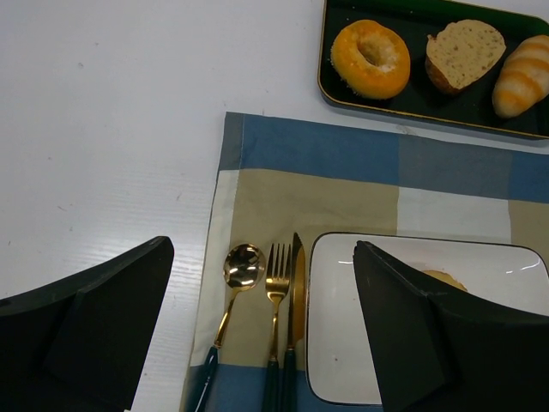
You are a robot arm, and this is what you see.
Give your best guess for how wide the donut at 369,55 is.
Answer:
3.9 inches.
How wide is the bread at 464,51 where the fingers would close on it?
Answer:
3.0 inches.
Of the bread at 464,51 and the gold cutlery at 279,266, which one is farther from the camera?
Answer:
The bread.
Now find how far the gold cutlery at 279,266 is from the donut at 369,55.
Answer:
10.5 inches.
